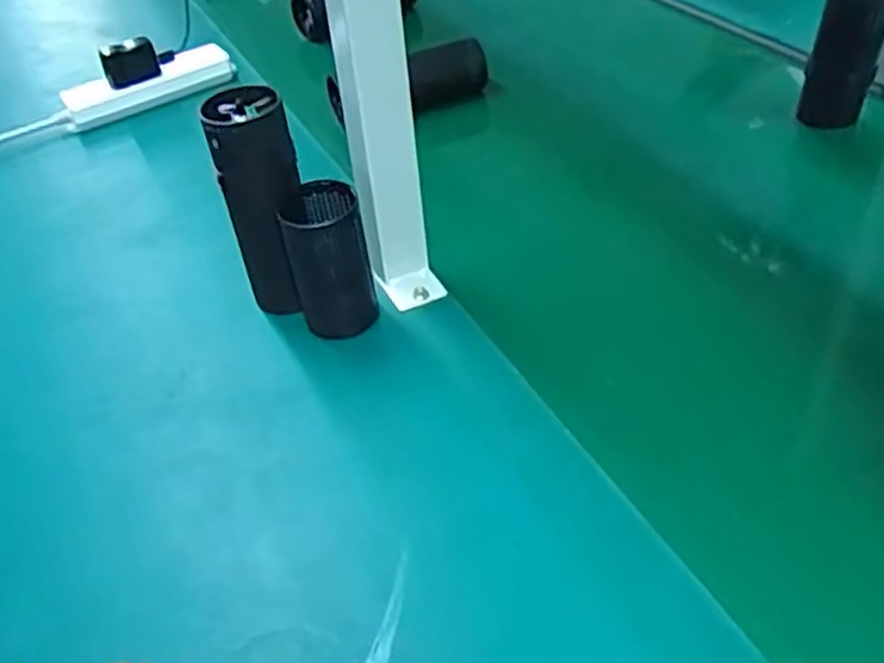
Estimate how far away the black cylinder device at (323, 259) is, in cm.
58.7
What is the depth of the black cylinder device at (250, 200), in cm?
59.1
